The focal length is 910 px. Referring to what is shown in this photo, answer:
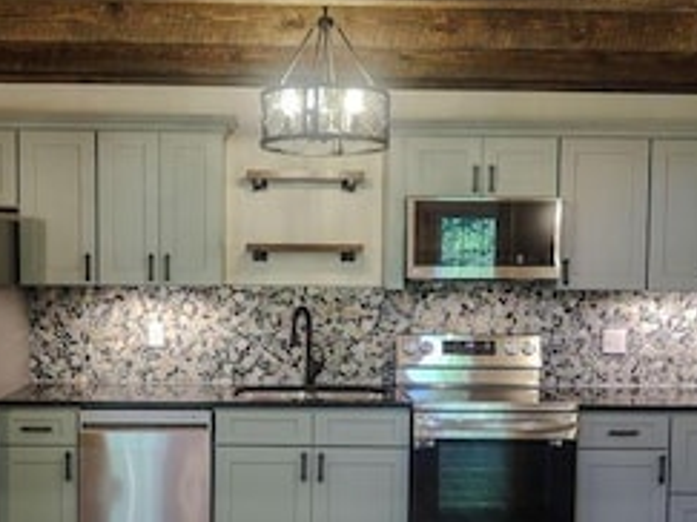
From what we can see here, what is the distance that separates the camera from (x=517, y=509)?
408 cm

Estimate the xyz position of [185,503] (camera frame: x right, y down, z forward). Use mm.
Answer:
(-746, 1105, 4028)

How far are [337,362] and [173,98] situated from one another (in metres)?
1.59

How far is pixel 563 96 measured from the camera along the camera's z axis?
481 centimetres

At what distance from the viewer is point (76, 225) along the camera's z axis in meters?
4.33

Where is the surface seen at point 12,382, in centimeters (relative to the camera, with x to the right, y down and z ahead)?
(-162, 59, 425)

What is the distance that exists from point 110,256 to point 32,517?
1.27 meters

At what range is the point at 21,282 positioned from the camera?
4284mm

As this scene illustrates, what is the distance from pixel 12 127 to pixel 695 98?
3458mm

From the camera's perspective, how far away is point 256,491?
405cm

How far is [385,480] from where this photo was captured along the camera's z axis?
4081mm

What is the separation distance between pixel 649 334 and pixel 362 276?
1.54 metres

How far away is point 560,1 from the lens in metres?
3.33

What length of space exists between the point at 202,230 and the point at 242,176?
38cm

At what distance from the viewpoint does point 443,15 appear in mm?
3984

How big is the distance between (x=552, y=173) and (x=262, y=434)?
1.89 metres

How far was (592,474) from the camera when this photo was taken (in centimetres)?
418

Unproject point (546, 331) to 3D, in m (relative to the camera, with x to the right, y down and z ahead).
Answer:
(1.02, 0.37, 4.75)
